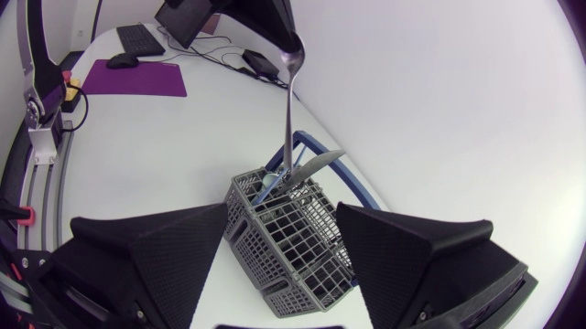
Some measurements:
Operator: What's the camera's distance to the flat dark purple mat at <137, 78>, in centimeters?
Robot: approximately 50.5 cm
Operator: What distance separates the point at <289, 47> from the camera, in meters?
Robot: approximately 0.164 m
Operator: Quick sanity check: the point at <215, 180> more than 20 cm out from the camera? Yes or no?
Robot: yes
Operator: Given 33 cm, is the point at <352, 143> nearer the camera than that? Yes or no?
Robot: no
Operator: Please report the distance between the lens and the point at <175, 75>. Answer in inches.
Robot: approximately 24.5 in
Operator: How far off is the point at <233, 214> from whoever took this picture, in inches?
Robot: approximately 11.7 in
